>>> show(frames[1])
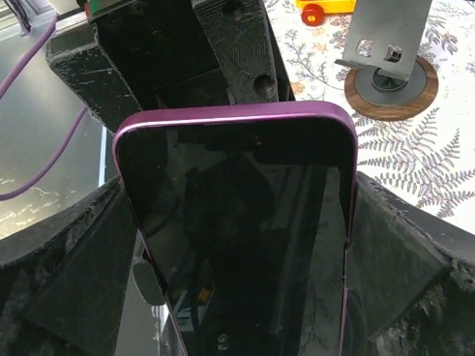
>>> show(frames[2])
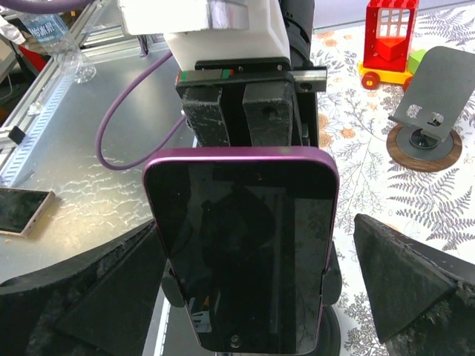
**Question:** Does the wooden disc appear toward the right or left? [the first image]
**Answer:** right

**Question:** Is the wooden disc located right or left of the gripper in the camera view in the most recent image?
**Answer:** right

